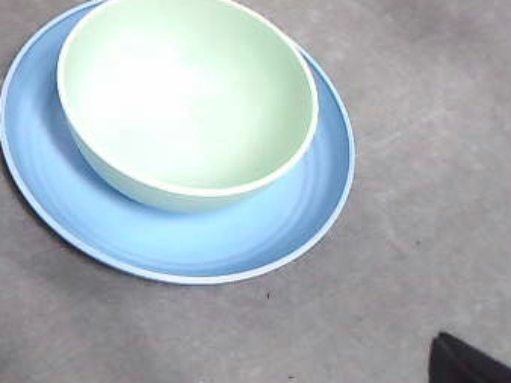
Using the bowl at <189, 100> as the anchor, which vertical direction in the image is the blue plate at <236, 242>? Choose up or down.
[A] up
[B] down
-> [B] down
to line up with the blue plate at <236, 242>, should the gripper go left or right?
[A] left
[B] right
-> [B] right
Would 6.3 inches of travel straight ahead put the fingertips short of the blue plate at <236, 242>?
[A] No
[B] Yes
-> [B] Yes
Would the fingertips overshoot the bowl at <189, 100> if the gripper advanced 20 inches?
[A] Yes
[B] No
-> [A] Yes
